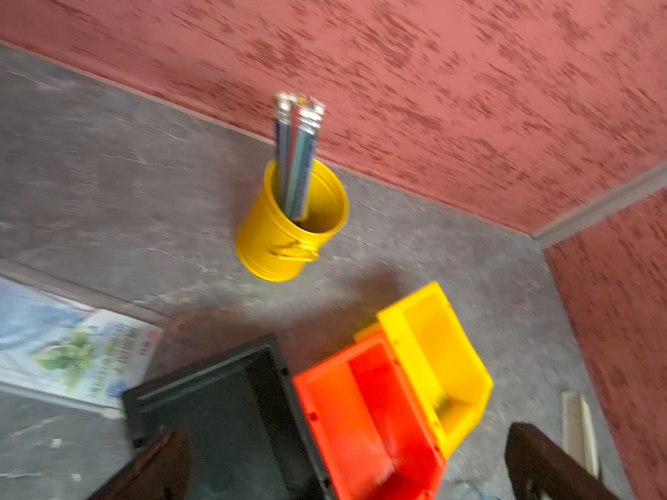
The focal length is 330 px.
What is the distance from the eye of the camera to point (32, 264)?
12.10 inches

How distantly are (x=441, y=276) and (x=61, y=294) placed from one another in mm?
512

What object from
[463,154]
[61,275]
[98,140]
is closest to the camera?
[61,275]

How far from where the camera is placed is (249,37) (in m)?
0.410

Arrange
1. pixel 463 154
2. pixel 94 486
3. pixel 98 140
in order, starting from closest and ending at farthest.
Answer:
pixel 94 486 → pixel 98 140 → pixel 463 154

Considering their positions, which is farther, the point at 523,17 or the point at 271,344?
the point at 523,17

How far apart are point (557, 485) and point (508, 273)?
0.701 metres

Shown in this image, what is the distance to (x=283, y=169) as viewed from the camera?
0.335m

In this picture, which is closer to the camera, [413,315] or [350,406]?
[350,406]

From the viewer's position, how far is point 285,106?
0.291 meters

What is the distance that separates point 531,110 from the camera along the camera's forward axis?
524 mm

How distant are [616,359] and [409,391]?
2.070 ft

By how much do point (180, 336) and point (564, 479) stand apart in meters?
0.338

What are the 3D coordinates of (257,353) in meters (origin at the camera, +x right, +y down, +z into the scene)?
(-0.067, 0.087, 0.301)

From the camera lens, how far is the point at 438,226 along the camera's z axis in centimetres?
63.9

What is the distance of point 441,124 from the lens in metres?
0.538

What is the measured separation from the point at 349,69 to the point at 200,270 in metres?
0.310

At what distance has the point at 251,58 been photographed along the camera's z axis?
0.434 metres

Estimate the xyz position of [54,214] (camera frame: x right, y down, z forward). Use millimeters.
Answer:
(-267, -31, 332)

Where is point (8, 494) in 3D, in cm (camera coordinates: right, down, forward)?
(-22.7, 16.1, 24.2)

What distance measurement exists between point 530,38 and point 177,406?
56.9 cm

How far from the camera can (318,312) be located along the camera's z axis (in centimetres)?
42.7

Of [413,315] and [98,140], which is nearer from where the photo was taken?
[98,140]
